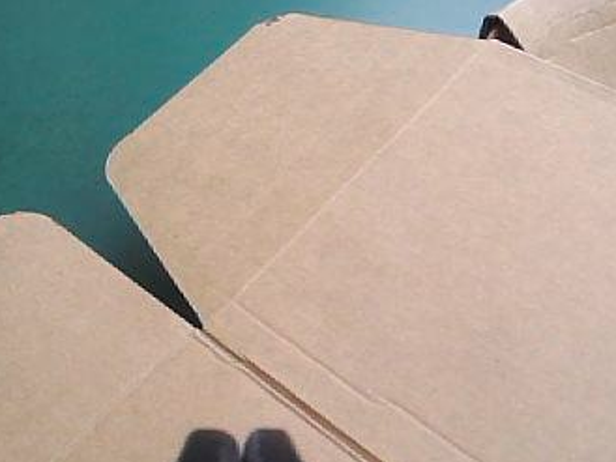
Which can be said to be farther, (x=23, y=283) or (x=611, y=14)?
(x=611, y=14)

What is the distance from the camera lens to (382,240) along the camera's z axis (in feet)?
1.133

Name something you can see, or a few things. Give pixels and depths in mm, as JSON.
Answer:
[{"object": "box", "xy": [513, 296], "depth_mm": 328}]

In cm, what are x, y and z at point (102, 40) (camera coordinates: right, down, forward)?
(-12.5, -11.6, 55.7)

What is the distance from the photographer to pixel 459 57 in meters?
0.402

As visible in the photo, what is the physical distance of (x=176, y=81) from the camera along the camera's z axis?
53.2cm

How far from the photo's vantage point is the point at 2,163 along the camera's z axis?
1.457 feet

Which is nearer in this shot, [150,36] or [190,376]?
[190,376]

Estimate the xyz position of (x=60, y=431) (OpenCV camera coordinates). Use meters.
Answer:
(-0.083, 0.068, 0.306)

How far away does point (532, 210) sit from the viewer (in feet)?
1.147

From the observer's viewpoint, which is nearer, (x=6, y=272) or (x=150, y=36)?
(x=6, y=272)

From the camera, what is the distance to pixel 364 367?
312 millimetres

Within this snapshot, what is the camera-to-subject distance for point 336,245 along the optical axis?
0.345 metres

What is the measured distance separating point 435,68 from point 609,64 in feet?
0.366

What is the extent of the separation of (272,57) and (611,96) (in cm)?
14.3

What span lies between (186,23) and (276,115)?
0.224 meters

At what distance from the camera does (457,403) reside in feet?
0.996
